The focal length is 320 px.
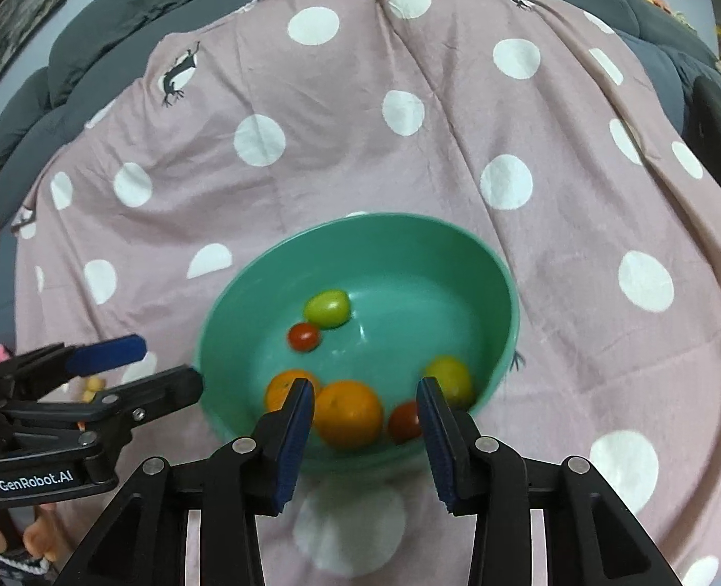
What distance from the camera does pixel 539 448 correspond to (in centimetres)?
16.3

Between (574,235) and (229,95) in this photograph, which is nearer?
(574,235)

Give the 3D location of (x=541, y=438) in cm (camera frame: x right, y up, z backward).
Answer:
(11.9, -9.6, -16.8)

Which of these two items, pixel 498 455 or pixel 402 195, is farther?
pixel 402 195

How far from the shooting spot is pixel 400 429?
17.6 centimetres

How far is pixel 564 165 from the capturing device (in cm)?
28.5

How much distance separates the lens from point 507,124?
1.043 feet

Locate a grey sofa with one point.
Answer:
(113,19)

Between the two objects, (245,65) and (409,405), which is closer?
(409,405)

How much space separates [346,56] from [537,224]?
0.315m

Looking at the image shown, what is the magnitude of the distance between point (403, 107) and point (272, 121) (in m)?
0.176

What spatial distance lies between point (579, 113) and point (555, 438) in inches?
14.05

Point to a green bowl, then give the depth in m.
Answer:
(370, 220), 0.258 m

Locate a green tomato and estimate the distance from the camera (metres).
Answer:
[326,307], 0.269 metres

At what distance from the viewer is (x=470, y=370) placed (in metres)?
0.209

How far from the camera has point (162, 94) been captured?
1.040 ft

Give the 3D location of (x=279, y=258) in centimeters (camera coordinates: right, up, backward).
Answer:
(-6.9, 3.0, -26.1)

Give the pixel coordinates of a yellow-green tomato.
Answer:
[449, 376]

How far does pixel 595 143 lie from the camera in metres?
0.261

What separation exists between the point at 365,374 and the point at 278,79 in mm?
361

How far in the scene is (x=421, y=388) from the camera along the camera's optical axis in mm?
111
